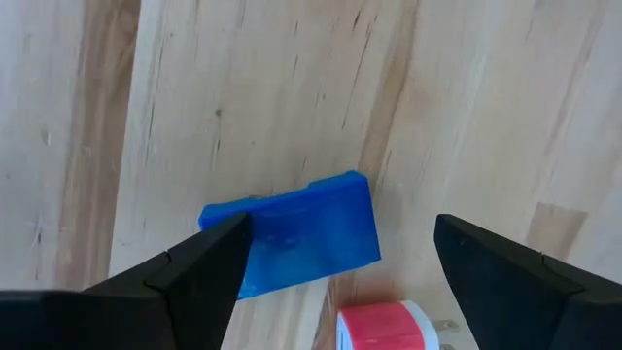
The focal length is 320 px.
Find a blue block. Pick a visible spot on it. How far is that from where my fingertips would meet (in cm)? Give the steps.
Where the fingertips would meet: at (342, 232), depth ≈ 11.0 cm
Blue block: at (291, 233), depth ≈ 10.7 cm
Ahead = object depth − fingertip depth = 10.7 − 11.0 = -0.3 cm
Right of the fingertips ≈ -1.8 cm
Down from the fingertips ≈ 0.0 cm
Total distance = √(ahead² + right² + down²) = √((-0.3)² + (-1.8)² + 0.0²) = 1.8 cm
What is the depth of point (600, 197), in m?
0.144
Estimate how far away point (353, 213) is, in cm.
10.8
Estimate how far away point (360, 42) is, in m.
0.107
